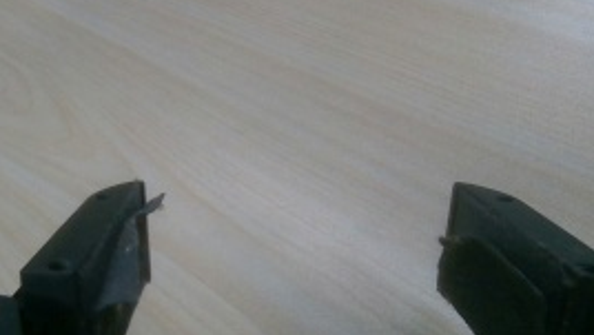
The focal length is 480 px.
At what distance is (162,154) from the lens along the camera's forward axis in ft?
0.55

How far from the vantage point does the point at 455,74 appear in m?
0.17

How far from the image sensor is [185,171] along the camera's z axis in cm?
16.3

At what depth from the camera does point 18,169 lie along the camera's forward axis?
6.85 inches

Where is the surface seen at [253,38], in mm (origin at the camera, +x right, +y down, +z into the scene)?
(-18, -52, 196)

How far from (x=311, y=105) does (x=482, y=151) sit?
5.7cm

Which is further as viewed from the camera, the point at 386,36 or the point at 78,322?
the point at 386,36

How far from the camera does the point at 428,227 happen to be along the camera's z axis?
14.0 cm

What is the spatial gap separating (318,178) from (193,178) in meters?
0.04

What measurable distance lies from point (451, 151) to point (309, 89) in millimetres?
54

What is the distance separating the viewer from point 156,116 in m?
0.18

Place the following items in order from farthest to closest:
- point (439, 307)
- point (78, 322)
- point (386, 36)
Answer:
point (386, 36), point (439, 307), point (78, 322)

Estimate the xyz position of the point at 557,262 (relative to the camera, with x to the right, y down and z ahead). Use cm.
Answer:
(3.7, 1.4, 7.1)

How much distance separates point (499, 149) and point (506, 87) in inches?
1.00

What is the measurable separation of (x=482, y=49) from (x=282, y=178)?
84 millimetres

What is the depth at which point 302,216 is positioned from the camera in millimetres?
147

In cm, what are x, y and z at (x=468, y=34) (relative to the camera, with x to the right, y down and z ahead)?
(6.1, -4.8, 18.0)

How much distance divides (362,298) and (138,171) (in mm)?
88

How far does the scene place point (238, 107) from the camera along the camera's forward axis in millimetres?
176

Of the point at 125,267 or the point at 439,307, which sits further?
the point at 439,307

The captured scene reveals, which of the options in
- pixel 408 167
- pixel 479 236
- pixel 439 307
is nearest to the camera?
pixel 479 236

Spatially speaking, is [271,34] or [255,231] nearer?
[255,231]

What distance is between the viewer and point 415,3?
0.636ft
